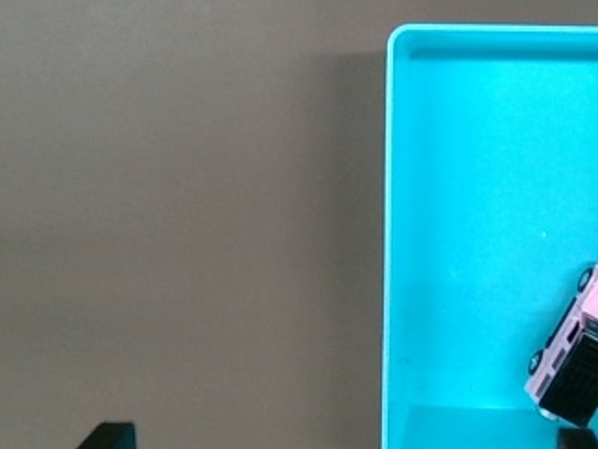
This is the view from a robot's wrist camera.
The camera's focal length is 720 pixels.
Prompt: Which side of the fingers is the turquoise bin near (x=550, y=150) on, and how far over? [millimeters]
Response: right: 133 mm

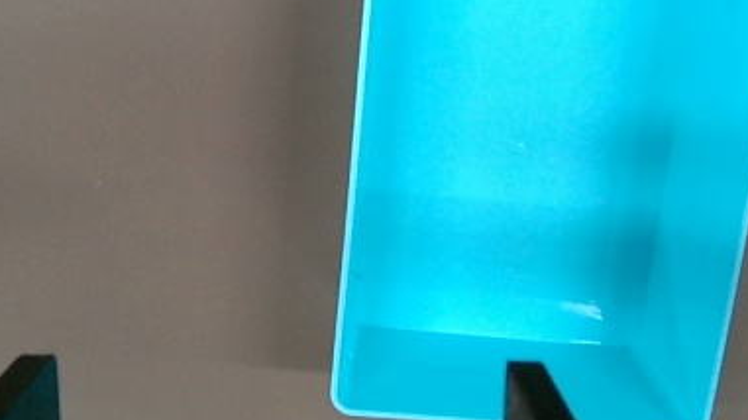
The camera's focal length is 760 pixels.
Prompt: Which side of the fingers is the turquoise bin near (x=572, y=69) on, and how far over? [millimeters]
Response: right: 179 mm

